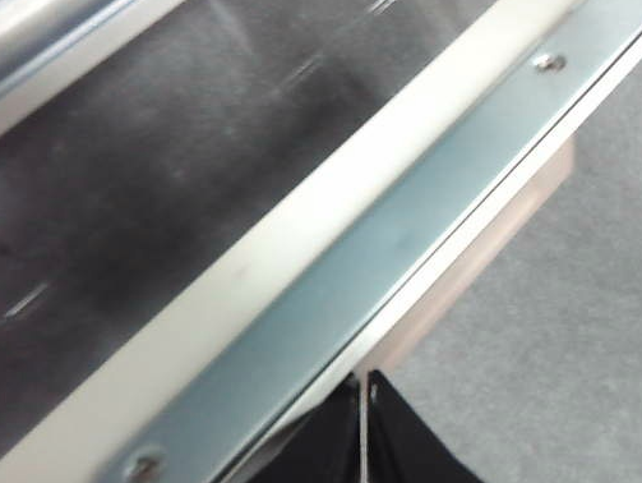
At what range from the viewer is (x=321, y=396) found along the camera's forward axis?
0.11 meters

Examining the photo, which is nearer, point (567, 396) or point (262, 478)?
point (262, 478)

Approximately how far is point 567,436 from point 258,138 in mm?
179

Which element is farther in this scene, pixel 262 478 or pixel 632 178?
pixel 632 178

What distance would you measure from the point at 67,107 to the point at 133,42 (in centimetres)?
3.8

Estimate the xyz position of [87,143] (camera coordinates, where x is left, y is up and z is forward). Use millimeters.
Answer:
(91, 38, 236)

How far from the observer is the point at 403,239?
117 millimetres

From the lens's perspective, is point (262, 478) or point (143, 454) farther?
point (143, 454)

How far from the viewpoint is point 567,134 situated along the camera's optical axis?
12.4cm

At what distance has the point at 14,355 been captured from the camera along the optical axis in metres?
0.22

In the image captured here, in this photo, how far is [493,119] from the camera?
12.4 centimetres

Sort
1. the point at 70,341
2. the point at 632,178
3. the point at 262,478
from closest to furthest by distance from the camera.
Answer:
the point at 262,478 → the point at 70,341 → the point at 632,178

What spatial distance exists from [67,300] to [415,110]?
0.16 m

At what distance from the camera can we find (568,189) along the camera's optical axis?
26.0 cm

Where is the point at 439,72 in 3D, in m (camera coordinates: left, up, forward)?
(-0.027, 0.039, 0.132)

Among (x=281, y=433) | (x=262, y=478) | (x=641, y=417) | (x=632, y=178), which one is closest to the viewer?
(x=262, y=478)

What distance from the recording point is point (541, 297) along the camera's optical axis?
24.7cm

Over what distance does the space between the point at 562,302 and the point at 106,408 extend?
7.82 inches

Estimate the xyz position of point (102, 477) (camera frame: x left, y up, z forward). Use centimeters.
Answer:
(3.9, -4.3, 10.8)

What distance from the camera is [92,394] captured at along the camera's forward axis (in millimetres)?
115

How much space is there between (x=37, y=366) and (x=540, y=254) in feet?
0.67

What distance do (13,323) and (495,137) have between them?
184 millimetres

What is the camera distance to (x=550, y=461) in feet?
0.76
